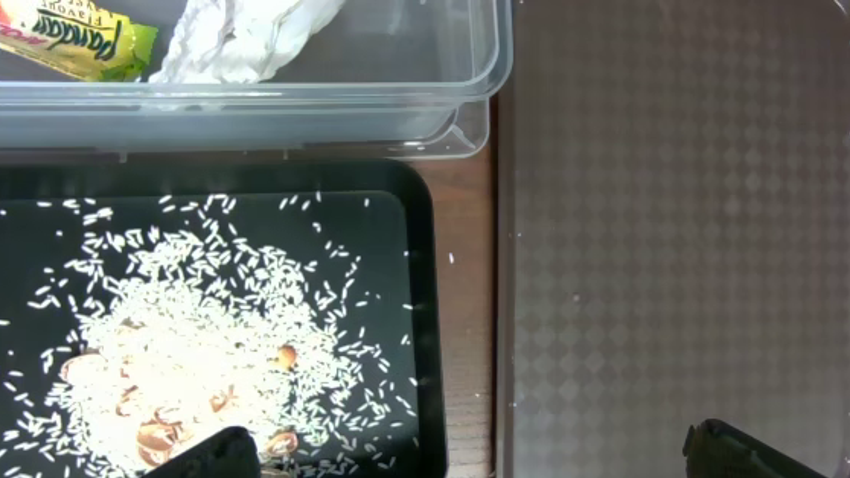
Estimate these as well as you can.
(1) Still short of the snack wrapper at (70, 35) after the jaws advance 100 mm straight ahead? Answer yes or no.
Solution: Yes.
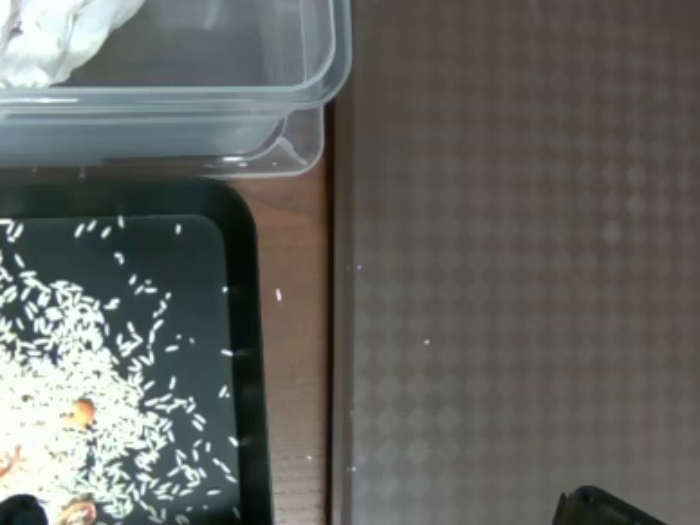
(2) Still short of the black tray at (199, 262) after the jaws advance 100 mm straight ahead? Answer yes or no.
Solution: Yes.
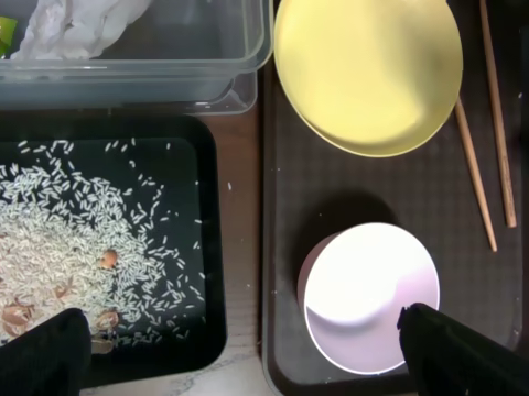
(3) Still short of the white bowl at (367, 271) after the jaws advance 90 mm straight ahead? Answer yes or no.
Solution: Yes.
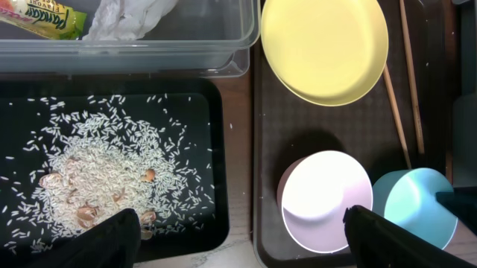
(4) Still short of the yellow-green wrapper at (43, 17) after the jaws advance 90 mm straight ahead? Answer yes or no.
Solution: Yes.
